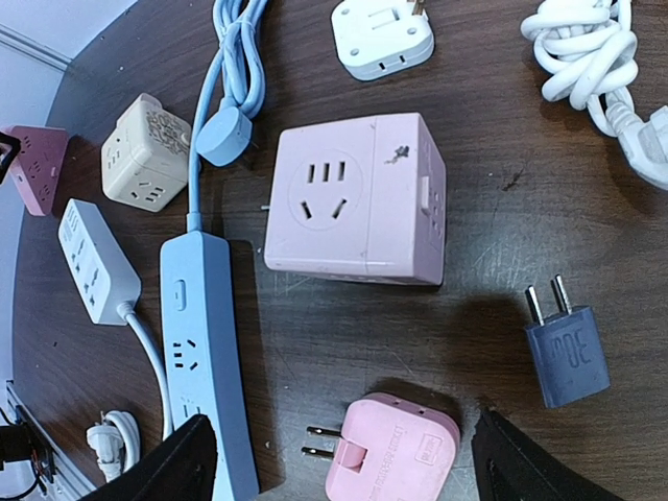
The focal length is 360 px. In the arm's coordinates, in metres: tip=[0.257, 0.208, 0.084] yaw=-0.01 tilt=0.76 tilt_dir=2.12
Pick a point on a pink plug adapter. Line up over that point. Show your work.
Pink plug adapter: pixel (398, 446)
Going straight down, the gripper lands at: (415, 390)
Offset right in the picture ≈ -0.004 m
Offset up in the picture ≈ -0.024 m
Picture right, in the arm's axes = (cos(yaw), sin(yaw)) = (cos(-0.01), sin(-0.01)) = (1.000, -0.010)
Picture up, in the arm's axes = (-sin(yaw), cos(yaw)) = (0.010, 1.000)
Move = offset right * picture right + offset up * picture up = -0.004 * (1.000, -0.010) + (-0.024) * (0.010, 1.000) = (-0.004, -0.024) m
Target = tip + move = (0.257, 0.208) + (-0.004, -0.024) = (0.253, 0.184) m
Distance to move = sqrt((-0.004)^2 + (-0.024)^2) = 0.024 m
Lined up already (within 0.02 m)? 0.024 >= 0.02, so no
